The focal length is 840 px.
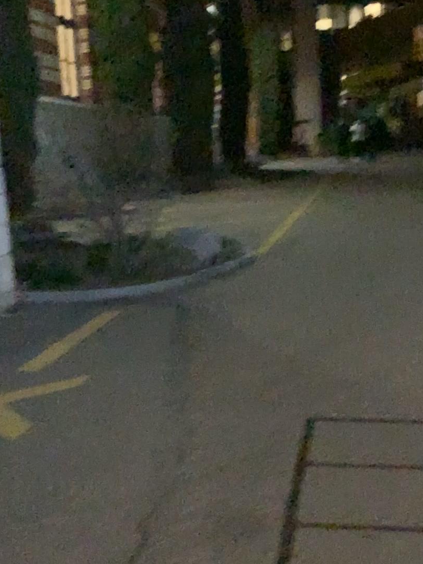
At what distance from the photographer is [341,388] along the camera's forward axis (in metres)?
4.35

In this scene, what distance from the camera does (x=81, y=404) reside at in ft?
14.3

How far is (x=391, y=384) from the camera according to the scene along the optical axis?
4.36 m

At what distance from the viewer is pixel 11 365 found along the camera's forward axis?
16.5ft

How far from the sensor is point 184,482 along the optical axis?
3.35 m

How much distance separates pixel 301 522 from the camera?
296cm

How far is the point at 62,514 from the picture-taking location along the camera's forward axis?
3116 mm

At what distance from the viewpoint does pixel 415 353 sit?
4834 millimetres

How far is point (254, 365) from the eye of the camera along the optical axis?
483 cm

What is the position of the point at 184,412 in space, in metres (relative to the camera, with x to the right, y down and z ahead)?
(-0.14, 0.65, 4.17)
